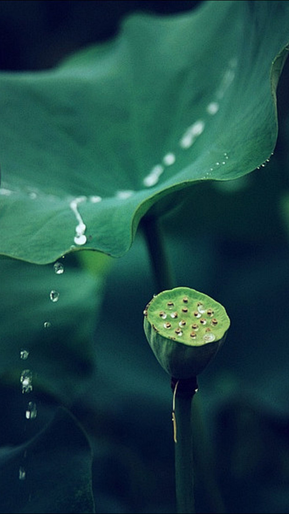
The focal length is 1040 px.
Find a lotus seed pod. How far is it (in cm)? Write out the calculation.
Pixel: (184, 330)
Opposite edges: (179, 287), (189, 378)
Span in pixels = √((189 - 179)² + (378 - 287)²) = 92 px
Actual span ≈ 8.5 cm
Depth = focal length × actual span / span in pixels = 1040 × 8.5 / 92 = 96.1 cm
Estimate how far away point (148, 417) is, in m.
1.42
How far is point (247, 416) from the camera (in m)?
1.43
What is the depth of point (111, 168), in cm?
134.8
